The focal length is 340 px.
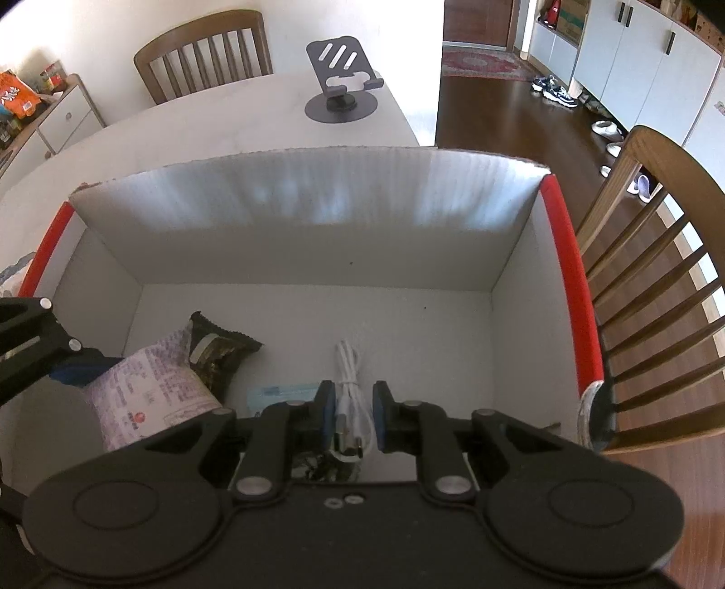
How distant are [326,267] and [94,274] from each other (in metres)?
0.163

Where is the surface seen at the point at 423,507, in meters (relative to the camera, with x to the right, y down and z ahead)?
(0.012, 0.034, 0.050)

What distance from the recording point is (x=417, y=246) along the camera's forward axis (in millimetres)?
180

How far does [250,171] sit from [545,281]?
138 mm

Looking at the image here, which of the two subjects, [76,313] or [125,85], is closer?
[76,313]

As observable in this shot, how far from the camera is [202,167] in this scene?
5.42 inches

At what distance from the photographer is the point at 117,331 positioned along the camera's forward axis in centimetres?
20.5

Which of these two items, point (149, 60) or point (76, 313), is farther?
point (149, 60)

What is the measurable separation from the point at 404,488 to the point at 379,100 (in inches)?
15.20

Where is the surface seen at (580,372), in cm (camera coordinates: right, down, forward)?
(7.2, 2.0, 9.0)

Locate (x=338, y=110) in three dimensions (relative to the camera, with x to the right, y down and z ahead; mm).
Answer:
(-19, -219, 322)

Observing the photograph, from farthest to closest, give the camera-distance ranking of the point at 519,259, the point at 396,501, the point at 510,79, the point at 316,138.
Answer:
the point at 510,79
the point at 316,138
the point at 519,259
the point at 396,501

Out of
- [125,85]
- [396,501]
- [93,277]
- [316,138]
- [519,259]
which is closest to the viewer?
[396,501]

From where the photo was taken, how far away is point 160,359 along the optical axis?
135 mm

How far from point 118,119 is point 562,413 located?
4.847 ft

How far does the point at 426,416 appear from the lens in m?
0.094

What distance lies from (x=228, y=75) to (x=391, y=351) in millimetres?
1115

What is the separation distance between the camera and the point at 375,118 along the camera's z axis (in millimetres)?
313

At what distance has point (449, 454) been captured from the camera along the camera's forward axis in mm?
69

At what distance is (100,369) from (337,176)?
0.144 meters

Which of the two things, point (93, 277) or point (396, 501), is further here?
point (93, 277)

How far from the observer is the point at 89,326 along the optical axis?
0.576 feet

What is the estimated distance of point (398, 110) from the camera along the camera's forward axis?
319 millimetres
